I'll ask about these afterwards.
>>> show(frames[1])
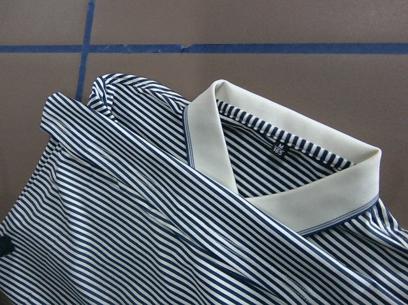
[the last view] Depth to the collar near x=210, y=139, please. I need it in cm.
28.0 centimeters
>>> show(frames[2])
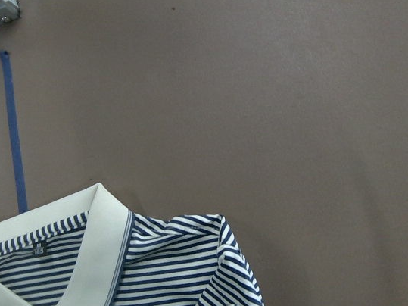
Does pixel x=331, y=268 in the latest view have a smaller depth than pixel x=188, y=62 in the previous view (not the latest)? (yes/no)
yes
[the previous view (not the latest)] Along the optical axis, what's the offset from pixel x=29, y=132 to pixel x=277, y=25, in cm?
-8.2 centimeters
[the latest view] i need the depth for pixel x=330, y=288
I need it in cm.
26.5 centimeters
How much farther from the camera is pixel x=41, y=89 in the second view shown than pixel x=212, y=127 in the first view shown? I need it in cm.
7.0 centimeters
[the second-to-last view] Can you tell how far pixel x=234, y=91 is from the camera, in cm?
28.1 centimeters
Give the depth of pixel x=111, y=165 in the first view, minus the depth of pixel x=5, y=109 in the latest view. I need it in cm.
-5.1 centimeters
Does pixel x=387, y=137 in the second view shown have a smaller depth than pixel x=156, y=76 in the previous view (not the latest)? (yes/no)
yes
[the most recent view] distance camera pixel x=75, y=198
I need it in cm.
31.6 centimeters
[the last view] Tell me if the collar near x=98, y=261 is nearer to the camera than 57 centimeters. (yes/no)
yes
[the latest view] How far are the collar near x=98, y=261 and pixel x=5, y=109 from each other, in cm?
18.5 centimeters
